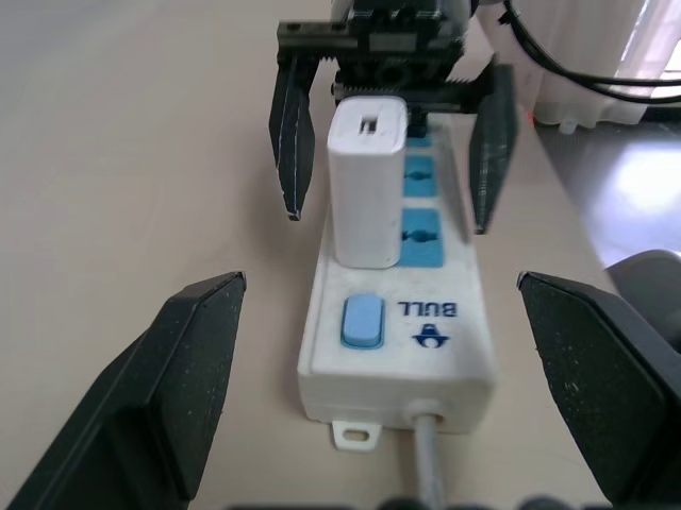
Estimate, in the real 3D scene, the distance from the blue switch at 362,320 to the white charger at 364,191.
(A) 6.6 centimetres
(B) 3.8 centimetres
(B)
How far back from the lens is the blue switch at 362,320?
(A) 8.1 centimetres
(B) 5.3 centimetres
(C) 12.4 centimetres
(C)
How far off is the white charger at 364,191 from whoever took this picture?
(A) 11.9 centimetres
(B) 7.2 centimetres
(A)
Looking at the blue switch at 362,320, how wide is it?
1.2 centimetres
